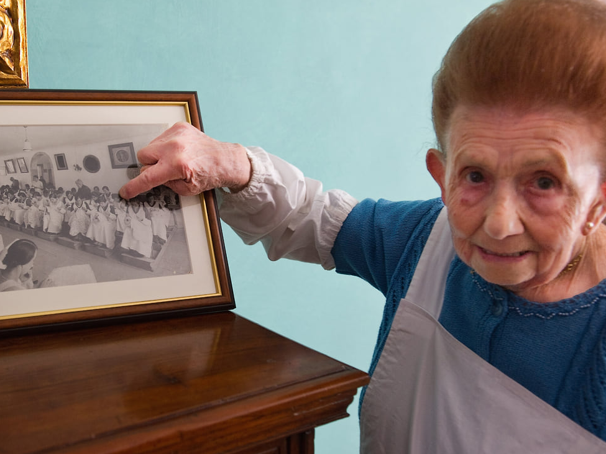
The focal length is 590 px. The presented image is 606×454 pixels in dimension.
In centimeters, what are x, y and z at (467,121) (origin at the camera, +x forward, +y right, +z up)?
(69, 19, 12)

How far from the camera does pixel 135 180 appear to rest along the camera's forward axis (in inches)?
28.9

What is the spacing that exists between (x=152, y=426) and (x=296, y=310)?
37.6 inches

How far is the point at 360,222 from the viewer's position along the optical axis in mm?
966

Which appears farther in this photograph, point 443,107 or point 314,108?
point 314,108

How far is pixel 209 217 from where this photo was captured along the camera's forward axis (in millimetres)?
789

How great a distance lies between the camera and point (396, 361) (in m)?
0.85

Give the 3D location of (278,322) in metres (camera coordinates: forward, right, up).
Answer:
(1.38, -0.06, -0.22)

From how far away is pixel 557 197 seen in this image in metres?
0.65

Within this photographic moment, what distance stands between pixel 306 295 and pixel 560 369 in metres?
0.77

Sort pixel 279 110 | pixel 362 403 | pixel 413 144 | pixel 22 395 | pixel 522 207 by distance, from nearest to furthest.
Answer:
pixel 22 395, pixel 522 207, pixel 362 403, pixel 279 110, pixel 413 144

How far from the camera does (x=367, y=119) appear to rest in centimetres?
148

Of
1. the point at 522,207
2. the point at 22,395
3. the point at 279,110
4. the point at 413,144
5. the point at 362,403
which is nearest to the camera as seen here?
the point at 22,395

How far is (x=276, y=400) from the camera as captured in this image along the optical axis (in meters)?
0.53

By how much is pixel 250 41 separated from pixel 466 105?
662mm

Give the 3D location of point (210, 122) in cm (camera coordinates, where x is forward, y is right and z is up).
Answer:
(121, -19, 21)

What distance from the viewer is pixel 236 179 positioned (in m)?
0.85

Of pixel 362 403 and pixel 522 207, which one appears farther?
pixel 362 403

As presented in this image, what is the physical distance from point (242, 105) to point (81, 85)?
0.33 metres

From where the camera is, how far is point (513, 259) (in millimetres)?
684

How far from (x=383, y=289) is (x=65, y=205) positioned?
1.75 ft

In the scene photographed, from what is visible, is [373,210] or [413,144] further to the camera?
[413,144]

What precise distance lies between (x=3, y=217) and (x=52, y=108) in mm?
153
